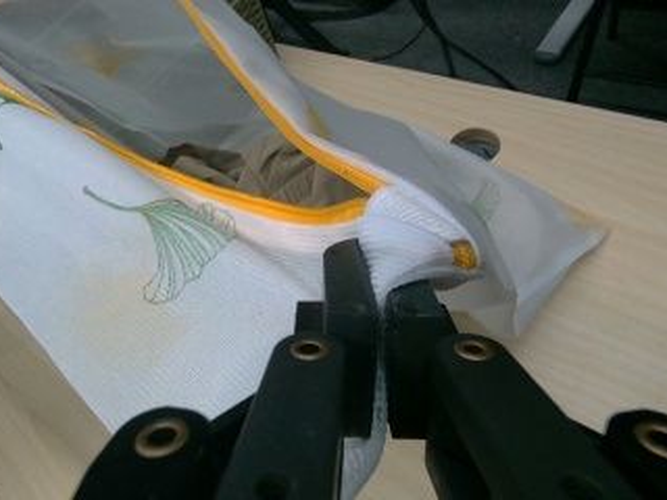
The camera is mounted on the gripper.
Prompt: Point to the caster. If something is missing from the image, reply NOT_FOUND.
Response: NOT_FOUND

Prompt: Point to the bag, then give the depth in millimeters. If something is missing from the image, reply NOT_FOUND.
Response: (136, 251), 172 millimetres

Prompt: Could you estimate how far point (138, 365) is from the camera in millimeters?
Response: 156 millimetres

